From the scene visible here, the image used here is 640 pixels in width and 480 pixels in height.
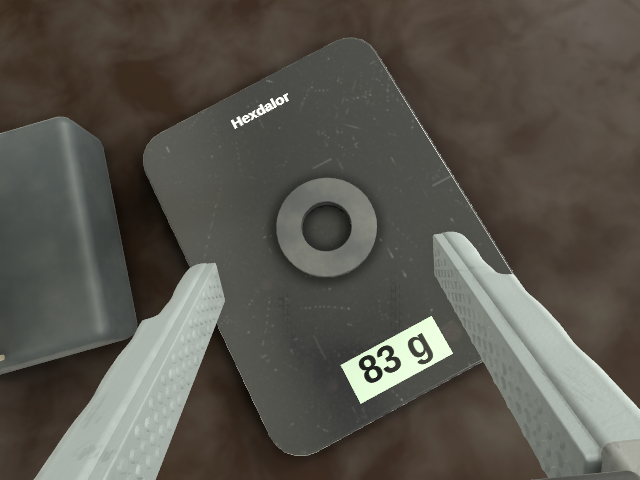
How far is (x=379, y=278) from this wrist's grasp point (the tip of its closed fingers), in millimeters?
101

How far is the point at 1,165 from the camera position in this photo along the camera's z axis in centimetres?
26.2

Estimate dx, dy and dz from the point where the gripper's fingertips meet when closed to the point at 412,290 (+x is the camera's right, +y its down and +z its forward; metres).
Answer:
(0.052, 0.019, 0.092)

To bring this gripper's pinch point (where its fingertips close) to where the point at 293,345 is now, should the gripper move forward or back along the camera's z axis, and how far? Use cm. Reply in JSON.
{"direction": "forward", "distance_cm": 9.1}

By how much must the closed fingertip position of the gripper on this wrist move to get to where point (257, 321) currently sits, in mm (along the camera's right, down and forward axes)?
(-39, 38, 95)

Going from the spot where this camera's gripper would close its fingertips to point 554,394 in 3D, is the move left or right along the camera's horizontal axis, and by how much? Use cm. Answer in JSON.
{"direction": "right", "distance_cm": 4.2}

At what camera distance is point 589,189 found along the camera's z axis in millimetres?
281

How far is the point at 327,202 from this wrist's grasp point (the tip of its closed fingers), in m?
0.104

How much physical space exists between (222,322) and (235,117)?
13.1 centimetres

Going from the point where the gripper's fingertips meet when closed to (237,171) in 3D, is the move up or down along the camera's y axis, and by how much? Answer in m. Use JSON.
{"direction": "up", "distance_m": 0.054}

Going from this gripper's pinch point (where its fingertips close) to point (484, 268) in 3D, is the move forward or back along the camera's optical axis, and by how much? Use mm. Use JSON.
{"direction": "back", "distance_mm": 36}

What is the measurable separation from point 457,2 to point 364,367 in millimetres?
256

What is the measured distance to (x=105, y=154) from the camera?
1.009ft

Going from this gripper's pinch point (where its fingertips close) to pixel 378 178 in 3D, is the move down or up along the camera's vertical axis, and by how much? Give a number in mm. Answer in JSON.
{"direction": "up", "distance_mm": 49}

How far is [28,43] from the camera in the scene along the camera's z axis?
0.327 meters

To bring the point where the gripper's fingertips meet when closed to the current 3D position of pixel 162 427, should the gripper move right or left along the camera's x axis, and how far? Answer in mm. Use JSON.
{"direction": "left", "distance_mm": 39}

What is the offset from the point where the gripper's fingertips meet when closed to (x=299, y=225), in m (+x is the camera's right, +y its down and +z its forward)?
(-0.014, -0.019, 0.095)

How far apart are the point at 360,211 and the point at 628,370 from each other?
184 mm

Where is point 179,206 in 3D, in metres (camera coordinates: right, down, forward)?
(-0.089, -0.021, 0.279)

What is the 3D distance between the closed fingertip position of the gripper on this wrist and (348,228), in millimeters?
104
